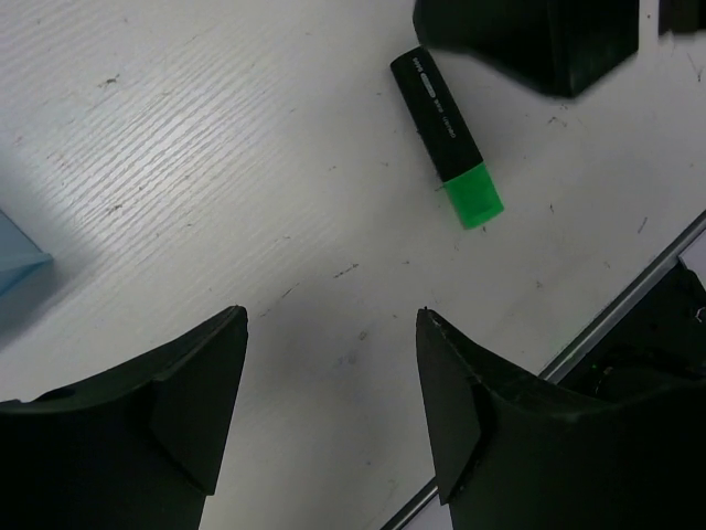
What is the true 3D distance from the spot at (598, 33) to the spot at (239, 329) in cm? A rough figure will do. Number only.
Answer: 12
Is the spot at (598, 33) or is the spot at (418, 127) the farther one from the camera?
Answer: spot at (418, 127)
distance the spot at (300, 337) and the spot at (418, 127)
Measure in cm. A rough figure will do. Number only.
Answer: 14
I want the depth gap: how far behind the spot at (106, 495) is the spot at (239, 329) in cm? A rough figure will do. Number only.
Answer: 7
